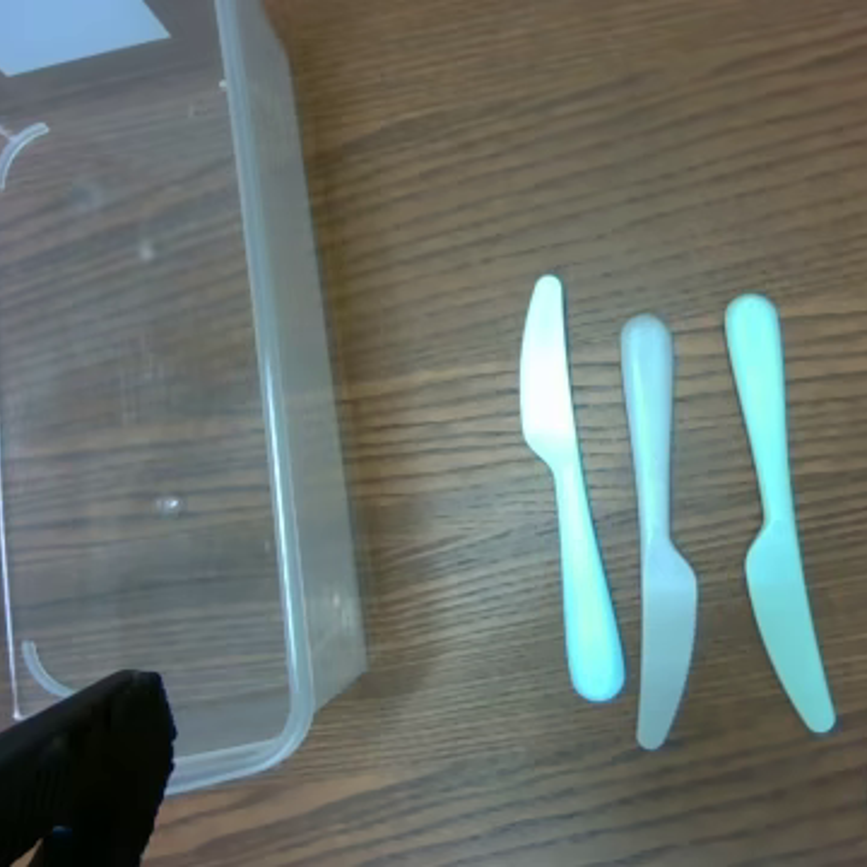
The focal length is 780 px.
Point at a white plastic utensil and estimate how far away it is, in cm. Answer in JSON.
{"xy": [644, 335], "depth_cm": 33.0}
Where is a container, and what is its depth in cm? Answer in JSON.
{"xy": [56, 492], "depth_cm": 35.2}
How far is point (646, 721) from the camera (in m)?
0.310
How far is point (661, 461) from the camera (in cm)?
32.3
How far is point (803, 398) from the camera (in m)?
0.322
